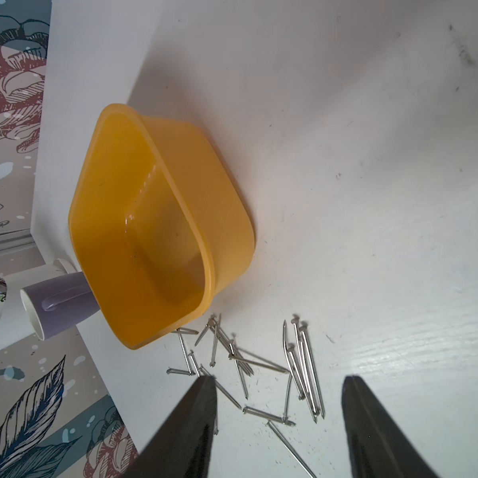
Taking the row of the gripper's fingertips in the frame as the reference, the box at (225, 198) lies above it.
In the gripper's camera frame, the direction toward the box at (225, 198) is up.
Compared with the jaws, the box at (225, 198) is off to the left.
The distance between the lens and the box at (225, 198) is 8.3 inches.
